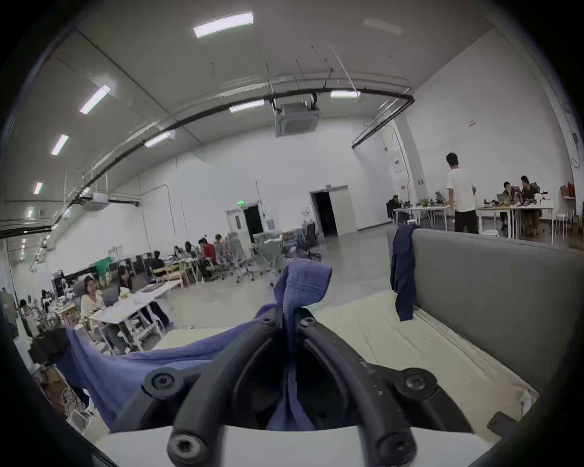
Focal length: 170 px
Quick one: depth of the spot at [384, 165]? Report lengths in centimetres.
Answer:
I'd say 709.2 cm.
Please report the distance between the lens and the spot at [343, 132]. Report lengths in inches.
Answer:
The spot at [343, 132] sits about 271.8 in away.
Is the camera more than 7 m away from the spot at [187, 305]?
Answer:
No
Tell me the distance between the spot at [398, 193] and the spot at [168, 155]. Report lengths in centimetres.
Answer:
About 1089.7 cm apart.
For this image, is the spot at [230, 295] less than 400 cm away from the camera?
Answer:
Yes
